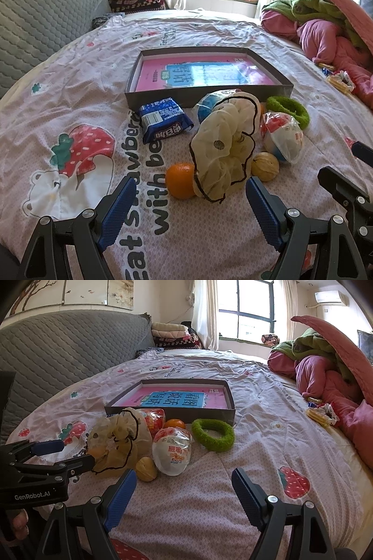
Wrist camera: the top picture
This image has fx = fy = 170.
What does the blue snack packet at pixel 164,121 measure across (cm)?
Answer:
approx. 5.7 cm
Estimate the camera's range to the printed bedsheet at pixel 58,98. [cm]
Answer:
approx. 27.7 cm
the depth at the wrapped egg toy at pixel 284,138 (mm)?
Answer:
approx. 170 mm
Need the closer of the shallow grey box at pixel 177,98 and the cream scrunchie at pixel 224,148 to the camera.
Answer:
the cream scrunchie
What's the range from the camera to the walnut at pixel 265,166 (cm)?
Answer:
approx. 17.0 cm
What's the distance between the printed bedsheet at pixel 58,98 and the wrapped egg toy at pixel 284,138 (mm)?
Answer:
approx. 418 mm
